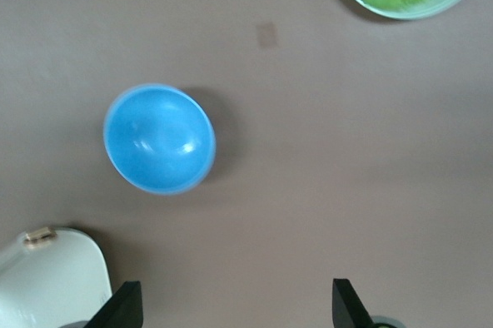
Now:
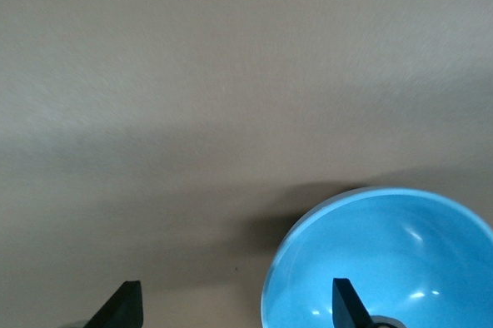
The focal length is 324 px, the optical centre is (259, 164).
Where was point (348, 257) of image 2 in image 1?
[163, 128]
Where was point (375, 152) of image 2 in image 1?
[176, 75]
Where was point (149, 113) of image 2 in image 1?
[62, 49]
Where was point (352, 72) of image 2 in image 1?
[162, 33]
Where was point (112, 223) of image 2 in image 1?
[45, 107]
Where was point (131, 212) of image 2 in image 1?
[55, 102]
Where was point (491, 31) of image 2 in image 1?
[228, 16]
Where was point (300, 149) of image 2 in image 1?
[138, 72]
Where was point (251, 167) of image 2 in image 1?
[115, 80]
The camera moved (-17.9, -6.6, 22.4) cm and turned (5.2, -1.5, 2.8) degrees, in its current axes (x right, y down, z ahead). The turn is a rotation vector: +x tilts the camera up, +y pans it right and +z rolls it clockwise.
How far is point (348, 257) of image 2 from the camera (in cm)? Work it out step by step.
Match in image 1: (163, 128)
Lens distortion: small
Without the rotation = (163, 128) rotated by (-5.2, 1.5, -2.8) degrees = (172, 162)
Disparity in x = 172 - 348 = -176 px
Pixels from centre = 172 - 259 = -87 px
Depth = (focal length · move right - pixels from centre · move ahead) / disparity = (324 · (-17.9) - (-87) · 22.4) / (-176) = (-5799.6 - (-1948.8)) / (-176) = -3850.8 / (-176) = 21.9 cm
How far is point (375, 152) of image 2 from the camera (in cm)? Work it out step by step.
Match in image 1: (176, 75)
Lens distortion: small
Without the rotation = (176, 75) rotated by (-5.2, 1.5, -2.8) degrees = (183, 110)
Disparity in x = 183 - 375 = -192 px
Pixels from centre = 183 - 259 = -76 px
Depth = (focal length · move right - pixels from centre · move ahead) / disparity = (324 · (-17.9) - (-76) · 22.4) / (-192) = (-5799.6 - (-1702.4)) / (-192) = -4097.2 / (-192) = 21.3 cm
